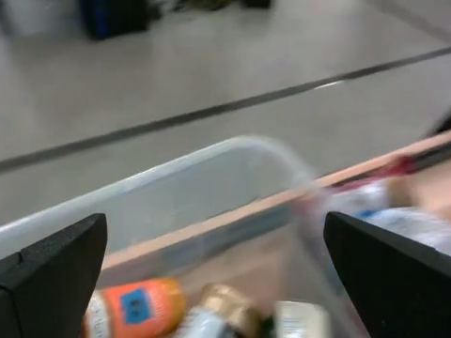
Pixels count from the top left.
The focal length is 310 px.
left/right distance from the fingertips to the orange label at x=134, y=305
In cm, please. Roughly is fine.
=> left by 5
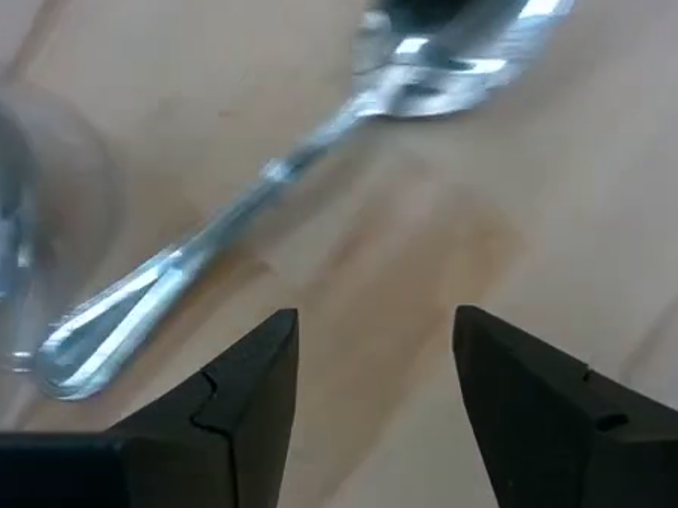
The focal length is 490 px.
left/right distance from the fingertips to the metal spoon at x=246, y=203
In cm, please. Roughly is fine.
=> left by 3
